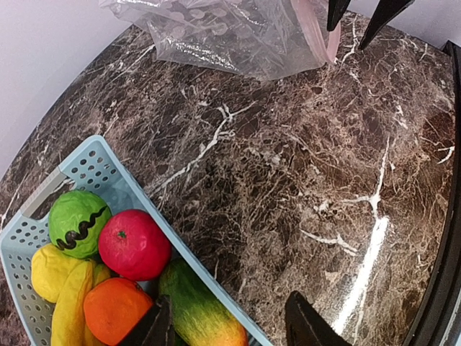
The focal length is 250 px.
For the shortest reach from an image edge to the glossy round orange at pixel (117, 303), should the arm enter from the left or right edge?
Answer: left
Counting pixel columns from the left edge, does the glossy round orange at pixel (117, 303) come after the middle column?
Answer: no
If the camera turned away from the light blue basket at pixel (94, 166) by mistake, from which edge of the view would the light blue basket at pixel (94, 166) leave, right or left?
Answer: left
